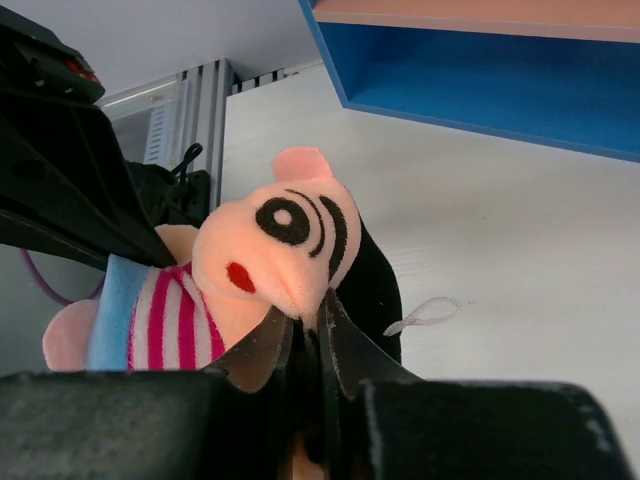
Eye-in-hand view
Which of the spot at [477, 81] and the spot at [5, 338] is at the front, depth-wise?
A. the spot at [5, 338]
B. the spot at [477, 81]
B
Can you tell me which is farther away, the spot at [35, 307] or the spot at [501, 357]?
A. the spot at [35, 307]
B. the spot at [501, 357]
A
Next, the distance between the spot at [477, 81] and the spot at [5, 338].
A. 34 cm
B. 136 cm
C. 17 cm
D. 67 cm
D
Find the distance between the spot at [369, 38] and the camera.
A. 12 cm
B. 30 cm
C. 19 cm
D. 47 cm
D
